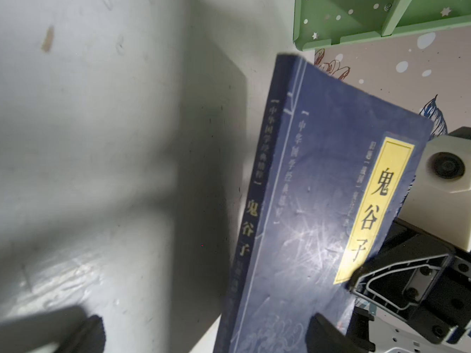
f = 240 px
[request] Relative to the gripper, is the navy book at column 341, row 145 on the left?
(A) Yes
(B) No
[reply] B
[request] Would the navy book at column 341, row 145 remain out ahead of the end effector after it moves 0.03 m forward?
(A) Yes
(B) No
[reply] A
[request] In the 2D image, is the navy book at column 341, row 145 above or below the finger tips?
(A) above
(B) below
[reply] A
